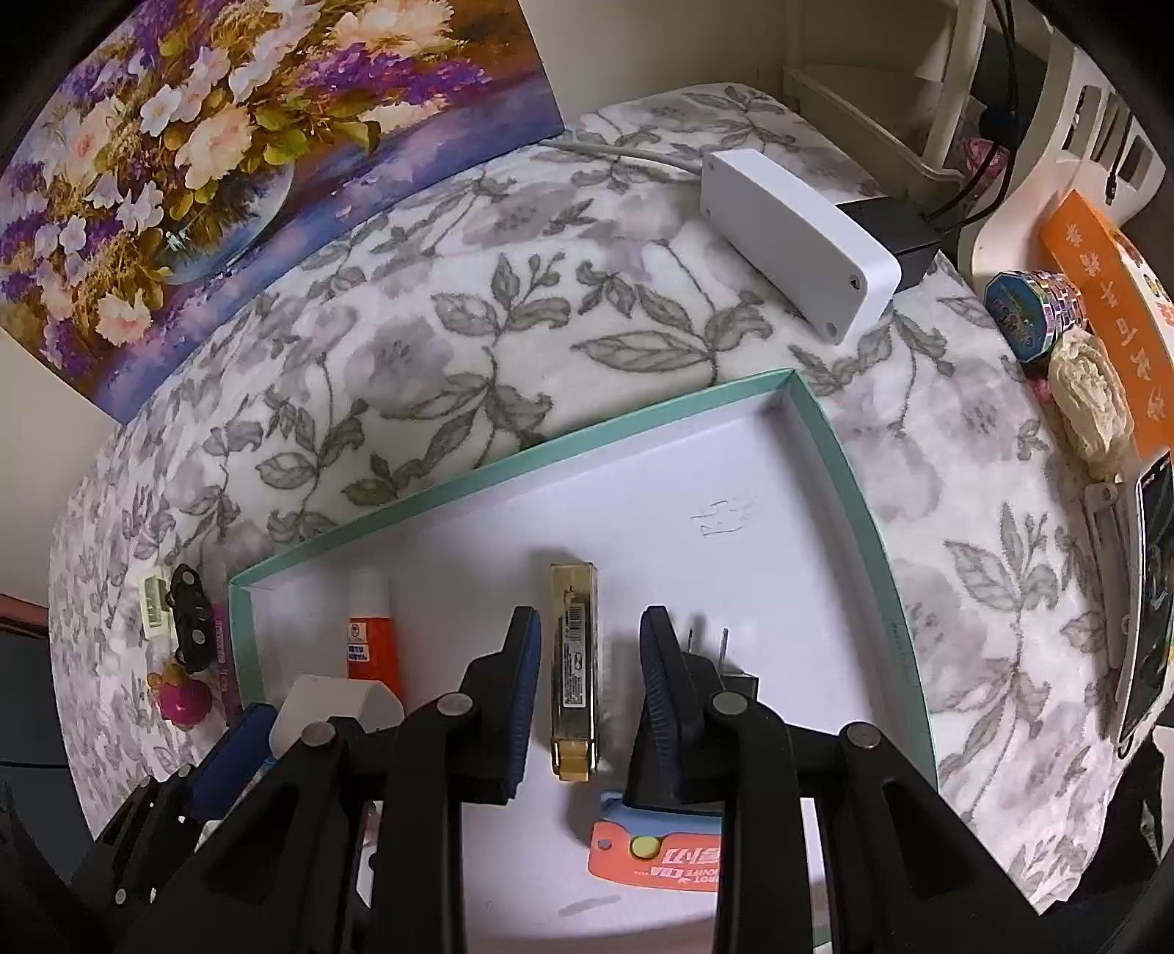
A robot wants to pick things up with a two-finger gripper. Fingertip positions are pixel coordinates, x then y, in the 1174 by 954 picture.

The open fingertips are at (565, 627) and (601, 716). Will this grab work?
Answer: No

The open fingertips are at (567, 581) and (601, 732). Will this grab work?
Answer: No

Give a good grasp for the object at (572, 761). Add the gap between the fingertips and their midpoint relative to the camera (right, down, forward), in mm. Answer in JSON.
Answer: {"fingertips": [[535, 670], [632, 673]], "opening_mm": 38, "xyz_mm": [-1, 64, 163]}

